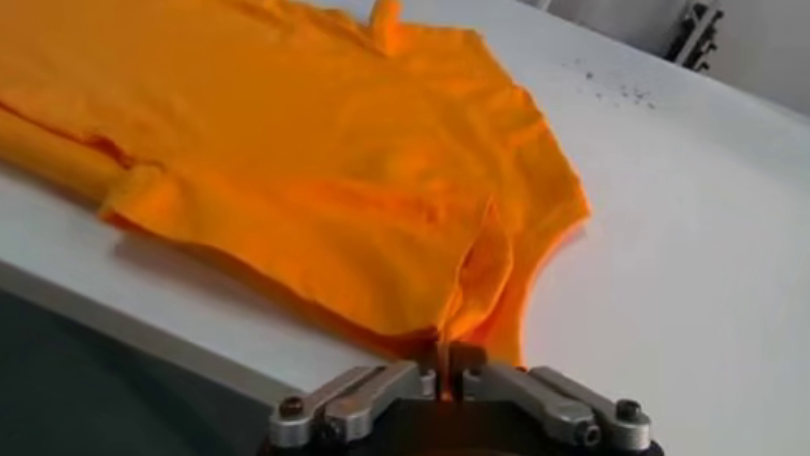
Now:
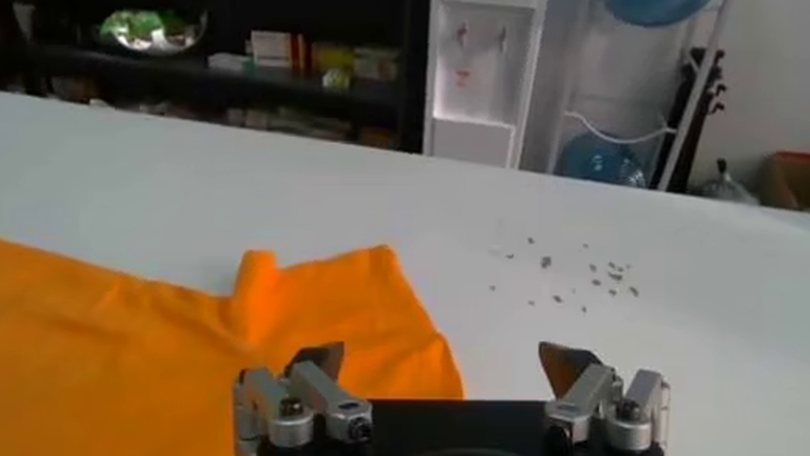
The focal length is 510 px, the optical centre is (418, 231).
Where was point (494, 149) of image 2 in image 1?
hidden
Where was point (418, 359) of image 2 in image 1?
[507, 92]
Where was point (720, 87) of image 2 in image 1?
[711, 46]
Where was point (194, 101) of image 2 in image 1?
out of view
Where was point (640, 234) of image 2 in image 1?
[656, 81]
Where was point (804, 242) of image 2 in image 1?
[767, 117]
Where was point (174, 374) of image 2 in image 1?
[334, 55]
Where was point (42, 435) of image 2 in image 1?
[250, 59]
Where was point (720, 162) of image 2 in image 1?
hidden
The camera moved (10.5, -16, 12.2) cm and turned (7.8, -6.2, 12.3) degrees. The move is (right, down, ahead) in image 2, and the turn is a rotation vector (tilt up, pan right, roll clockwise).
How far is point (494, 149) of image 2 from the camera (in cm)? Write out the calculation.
Match in image 1: hidden, so can't triangulate
Depth ~ 153.4 cm
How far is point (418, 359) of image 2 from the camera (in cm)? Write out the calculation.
Match in image 1: (507, 92)
Lens distortion: small
Without the rotation = (507, 92) rotated by (-7.8, 6.2, -12.3) degrees = (537, 140)
Parallax in y = 140 - 359 = -219 px
Pixels from centre = 140 - 231 = -91 px
Depth = (focal length * move down - pixels from centre * move ahead) / parallax = (510 * (-16) - (-91) * 12.2) / (-219) = (-8160 - (-1110.2)) / (-219) = -7049.8 / (-219) = 32.2 cm
